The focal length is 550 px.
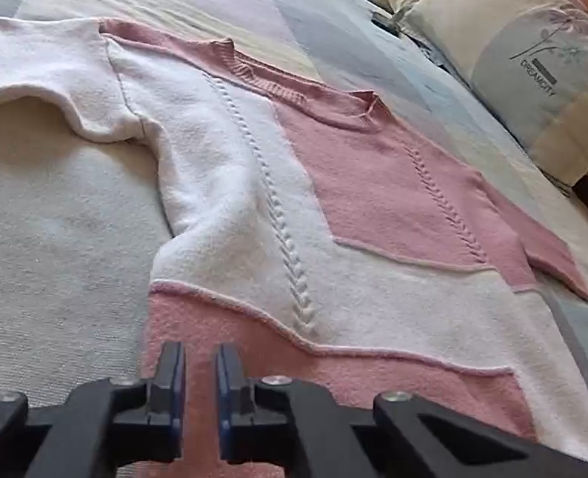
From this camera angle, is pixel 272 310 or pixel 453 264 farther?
pixel 453 264

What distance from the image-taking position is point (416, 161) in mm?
586

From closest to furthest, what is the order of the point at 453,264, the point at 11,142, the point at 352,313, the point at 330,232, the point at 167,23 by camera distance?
the point at 11,142, the point at 352,313, the point at 330,232, the point at 453,264, the point at 167,23

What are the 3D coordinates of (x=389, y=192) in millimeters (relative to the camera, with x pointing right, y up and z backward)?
(87, 41, -492)

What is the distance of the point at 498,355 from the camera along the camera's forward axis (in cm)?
39.0

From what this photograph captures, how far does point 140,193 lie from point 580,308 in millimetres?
520

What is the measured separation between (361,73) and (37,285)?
2.022 ft

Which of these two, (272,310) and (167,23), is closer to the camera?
(272,310)

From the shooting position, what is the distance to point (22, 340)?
0.200 meters

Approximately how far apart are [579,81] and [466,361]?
0.808 metres

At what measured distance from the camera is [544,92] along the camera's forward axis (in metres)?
0.976

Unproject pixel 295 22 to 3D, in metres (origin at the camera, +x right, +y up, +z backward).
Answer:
(0.009, 0.324, -0.788)

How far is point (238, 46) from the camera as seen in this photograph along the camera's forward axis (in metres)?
0.581

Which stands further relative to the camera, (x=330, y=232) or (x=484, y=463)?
(x=330, y=232)

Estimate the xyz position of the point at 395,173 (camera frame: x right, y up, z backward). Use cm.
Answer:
(10.2, 6.4, -53.9)

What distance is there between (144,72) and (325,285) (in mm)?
215

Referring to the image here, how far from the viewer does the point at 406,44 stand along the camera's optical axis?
1.239 m

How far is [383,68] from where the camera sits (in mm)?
857

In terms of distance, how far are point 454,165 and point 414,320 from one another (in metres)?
0.332

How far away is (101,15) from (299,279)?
0.313m

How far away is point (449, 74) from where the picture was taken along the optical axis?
119.9 centimetres

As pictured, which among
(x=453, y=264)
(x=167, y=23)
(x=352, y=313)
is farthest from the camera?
(x=167, y=23)

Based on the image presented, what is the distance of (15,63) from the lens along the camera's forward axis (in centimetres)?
31.9
